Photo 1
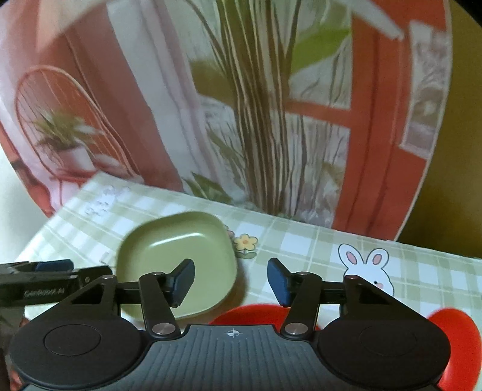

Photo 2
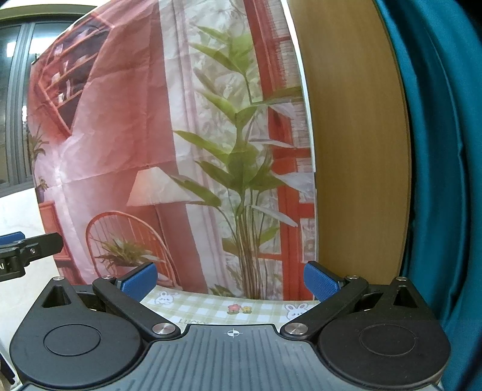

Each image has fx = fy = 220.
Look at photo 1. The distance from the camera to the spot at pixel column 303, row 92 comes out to 213 millimetres.
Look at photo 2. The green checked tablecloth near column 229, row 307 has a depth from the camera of 704 millimetres.
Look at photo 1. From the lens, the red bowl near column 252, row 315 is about 183 millimetres away.
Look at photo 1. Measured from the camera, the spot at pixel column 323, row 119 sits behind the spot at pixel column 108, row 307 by 164 millimetres.
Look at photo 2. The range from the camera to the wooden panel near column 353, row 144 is 570 millimetres.
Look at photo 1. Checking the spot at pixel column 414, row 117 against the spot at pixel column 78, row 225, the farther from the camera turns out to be the spot at pixel column 78, row 225.
